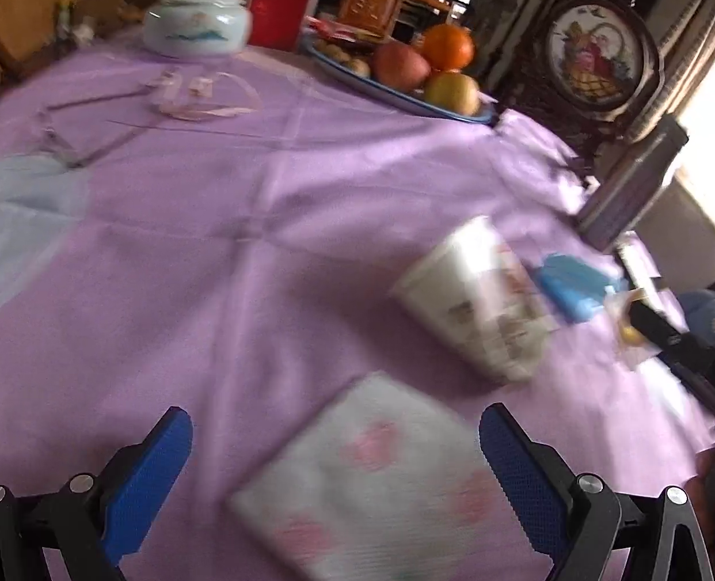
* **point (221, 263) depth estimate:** 6.4in
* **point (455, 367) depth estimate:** 7.0in
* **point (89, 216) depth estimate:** 5.9in
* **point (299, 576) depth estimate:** 3.6in
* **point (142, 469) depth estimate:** 2.7in
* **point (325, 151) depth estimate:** 10.3in
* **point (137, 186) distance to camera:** 6.9in
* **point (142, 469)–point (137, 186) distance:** 6.7in
